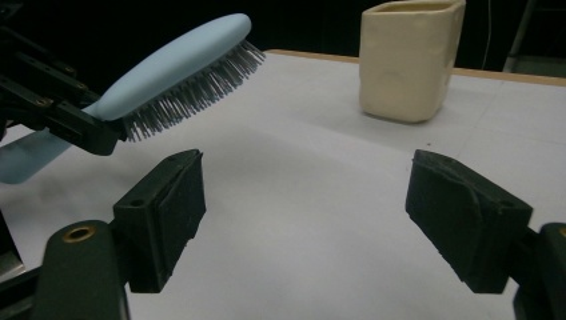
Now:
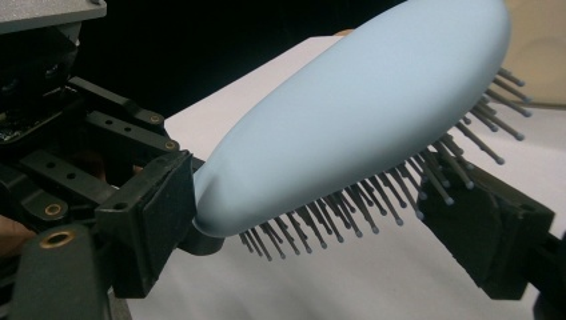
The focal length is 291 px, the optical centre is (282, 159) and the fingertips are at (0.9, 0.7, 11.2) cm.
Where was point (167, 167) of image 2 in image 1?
[82, 102]
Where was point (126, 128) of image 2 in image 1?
[46, 68]
